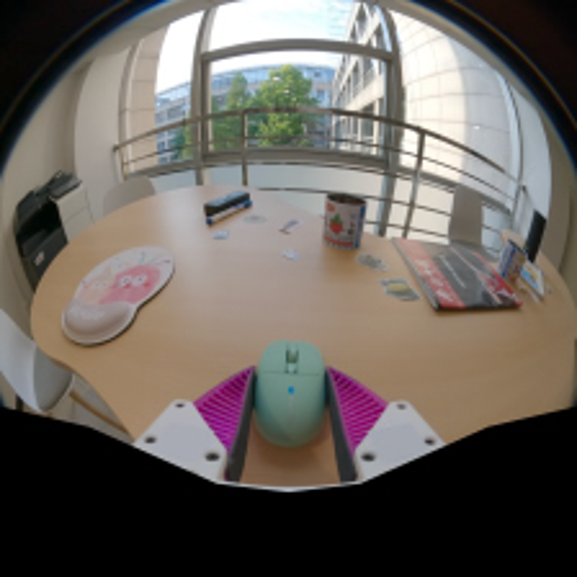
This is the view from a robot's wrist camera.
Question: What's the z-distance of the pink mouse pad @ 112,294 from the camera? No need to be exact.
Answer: Around 27 cm.

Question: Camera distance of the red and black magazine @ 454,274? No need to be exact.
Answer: Maybe 33 cm.

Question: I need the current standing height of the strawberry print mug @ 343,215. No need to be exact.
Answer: It's 8 cm tall.

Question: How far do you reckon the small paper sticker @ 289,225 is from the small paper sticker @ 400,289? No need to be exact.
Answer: Best guess: 26 cm.

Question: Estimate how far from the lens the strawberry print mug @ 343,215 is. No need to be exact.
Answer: 34 cm from the camera.

